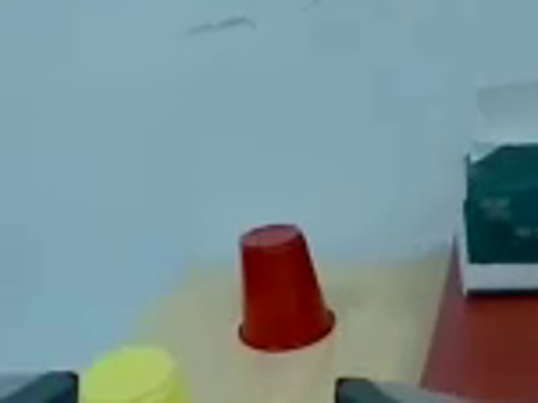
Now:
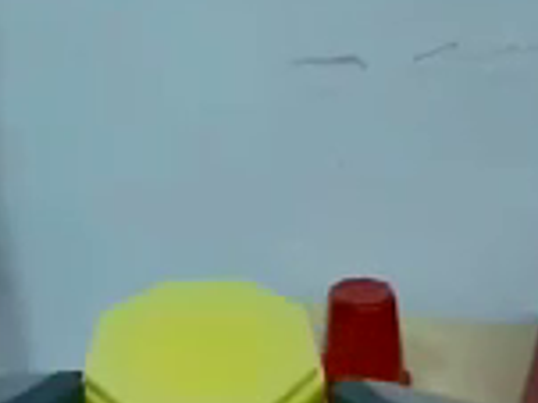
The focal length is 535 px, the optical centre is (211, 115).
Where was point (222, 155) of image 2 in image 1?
[129, 134]
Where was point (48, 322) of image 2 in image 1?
out of view
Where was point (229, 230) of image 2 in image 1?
[146, 207]
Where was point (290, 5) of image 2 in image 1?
out of view
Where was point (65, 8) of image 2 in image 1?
out of view
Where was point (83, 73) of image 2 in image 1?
out of view
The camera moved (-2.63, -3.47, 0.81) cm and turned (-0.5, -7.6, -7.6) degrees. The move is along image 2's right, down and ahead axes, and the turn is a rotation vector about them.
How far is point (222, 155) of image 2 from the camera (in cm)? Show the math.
Match in image 1: (129, 134)
Lens distortion: small
Without the rotation = (129, 134) rotated by (0.5, 7.6, 7.6) degrees = (199, 123)
Parallax in y = 123 - 155 = -32 px
Pixels from centre = 123 - 115 = 8 px
Depth = (focal length * move down - pixels from centre * move ahead) / parallax = (535 * (-3.47) - 8 * 0.81) / (-32) = (-1856.45 - 6.48) / (-32) = -1862.93 / (-32) = 58.2 cm
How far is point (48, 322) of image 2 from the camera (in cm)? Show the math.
Match in image 1: out of view, so can't triangulate
Estimated depth: about 75.7 cm
